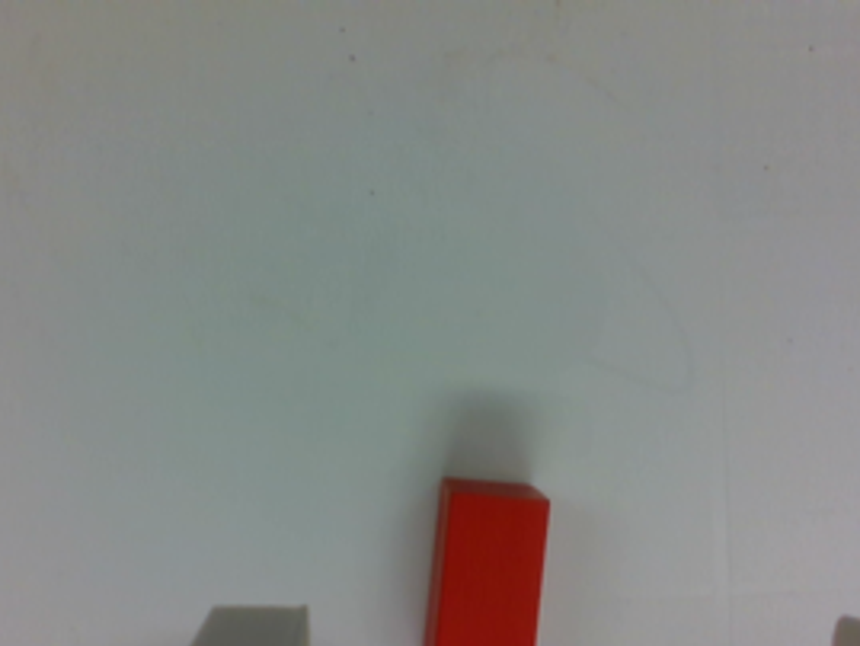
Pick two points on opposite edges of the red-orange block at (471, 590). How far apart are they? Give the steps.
Real size: about 2.9 cm
Opposite edges: (434, 587), (539, 598)
Size in pixels = sqrt((539 - 434)^2 + (598 - 587)^2) = 106 px
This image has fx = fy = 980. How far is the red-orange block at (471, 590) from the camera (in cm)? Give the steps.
Distance = focal length * real size / size in pixels = 980 * 2.9 / 106 = 26.8 cm
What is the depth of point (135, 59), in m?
0.298
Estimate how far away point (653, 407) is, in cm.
30.1
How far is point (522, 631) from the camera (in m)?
0.276
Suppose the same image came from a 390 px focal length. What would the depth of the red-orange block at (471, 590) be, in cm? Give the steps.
Distance = focal length * real size / size in pixels = 390 * 2.9 / 106 = 10.7 cm
